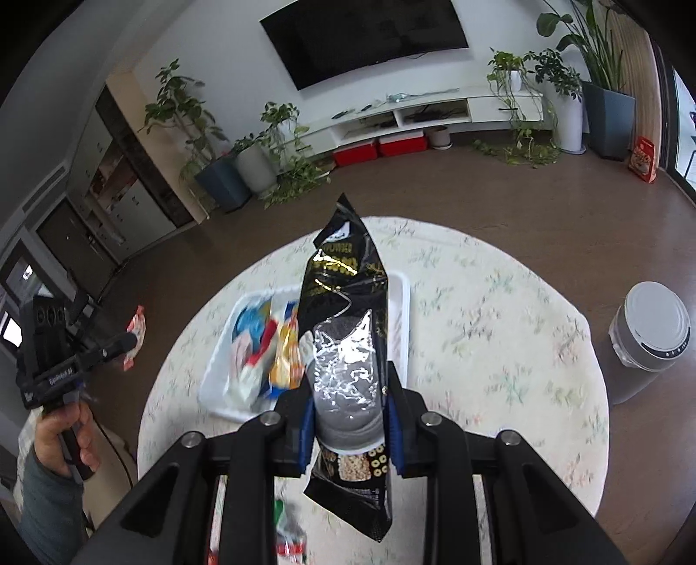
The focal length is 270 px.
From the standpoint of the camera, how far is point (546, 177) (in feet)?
3.648

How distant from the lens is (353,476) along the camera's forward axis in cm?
9.0

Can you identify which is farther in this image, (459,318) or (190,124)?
(190,124)

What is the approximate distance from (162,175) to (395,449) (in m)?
3.144

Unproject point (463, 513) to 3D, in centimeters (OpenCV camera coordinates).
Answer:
(2.6, 4.8, 4.2)

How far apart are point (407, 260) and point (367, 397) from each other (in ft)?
0.911

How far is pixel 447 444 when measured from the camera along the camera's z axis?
0.066 metres

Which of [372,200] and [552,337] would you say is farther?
[372,200]

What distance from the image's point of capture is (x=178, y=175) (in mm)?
2217

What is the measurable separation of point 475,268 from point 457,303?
0.058 m

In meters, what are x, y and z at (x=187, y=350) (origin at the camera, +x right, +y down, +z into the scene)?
(-0.287, 0.087, 0.405)

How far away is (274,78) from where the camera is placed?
5.246 ft

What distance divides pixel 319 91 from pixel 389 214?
1.394 m

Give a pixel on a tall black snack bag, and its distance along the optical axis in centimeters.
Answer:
[348,304], 11.8 centimeters

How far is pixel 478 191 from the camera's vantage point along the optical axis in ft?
4.051

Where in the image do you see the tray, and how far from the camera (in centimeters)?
(405, 304), 26.8 centimeters

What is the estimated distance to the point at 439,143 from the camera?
1676mm

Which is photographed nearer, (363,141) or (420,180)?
(420,180)

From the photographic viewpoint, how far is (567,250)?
806mm
